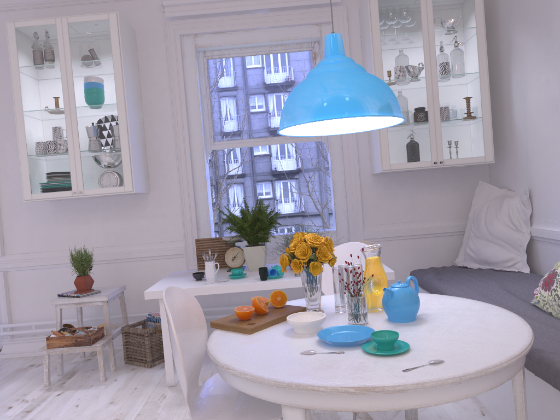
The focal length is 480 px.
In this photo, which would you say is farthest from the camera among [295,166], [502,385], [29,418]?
[295,166]

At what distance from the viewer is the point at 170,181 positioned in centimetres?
392

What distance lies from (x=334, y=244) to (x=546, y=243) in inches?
59.6

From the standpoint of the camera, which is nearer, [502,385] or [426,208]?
[502,385]

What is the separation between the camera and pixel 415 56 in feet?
11.4

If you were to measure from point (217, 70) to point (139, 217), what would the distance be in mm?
1371

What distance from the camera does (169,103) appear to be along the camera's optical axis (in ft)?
12.8

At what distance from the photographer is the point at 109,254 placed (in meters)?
3.93

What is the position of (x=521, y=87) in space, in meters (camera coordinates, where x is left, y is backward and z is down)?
(-1.63, -3.28, -0.83)

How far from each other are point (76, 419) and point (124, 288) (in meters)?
1.20

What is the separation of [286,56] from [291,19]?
0.96 feet

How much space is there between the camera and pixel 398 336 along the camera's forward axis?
1.48 meters

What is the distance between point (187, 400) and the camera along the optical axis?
162cm

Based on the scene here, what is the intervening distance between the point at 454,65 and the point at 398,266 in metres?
1.58

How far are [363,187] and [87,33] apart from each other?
2371 mm

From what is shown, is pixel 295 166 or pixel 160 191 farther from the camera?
pixel 295 166

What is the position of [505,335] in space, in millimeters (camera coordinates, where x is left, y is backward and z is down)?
(-721, -1549, 401)

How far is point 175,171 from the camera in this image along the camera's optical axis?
12.9ft

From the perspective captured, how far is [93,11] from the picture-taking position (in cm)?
388

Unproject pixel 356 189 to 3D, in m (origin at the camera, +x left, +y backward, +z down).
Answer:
(-0.62, -3.90, -0.16)

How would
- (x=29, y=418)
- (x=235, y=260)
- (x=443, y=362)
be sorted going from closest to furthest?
1. (x=443, y=362)
2. (x=29, y=418)
3. (x=235, y=260)

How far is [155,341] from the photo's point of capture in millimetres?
3453
